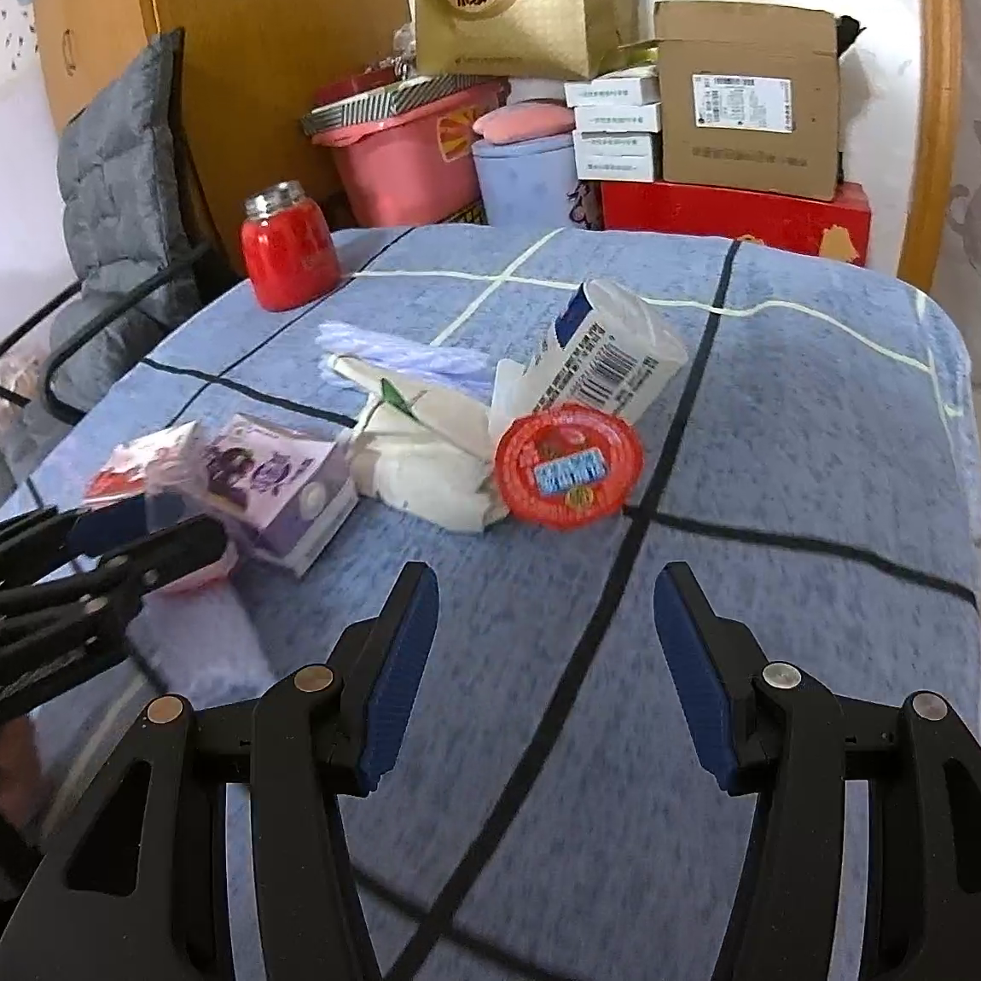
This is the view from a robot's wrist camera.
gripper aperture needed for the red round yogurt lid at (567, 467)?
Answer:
My estimate is 4.8 cm.
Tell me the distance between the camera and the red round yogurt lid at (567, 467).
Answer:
About 16.7 cm.
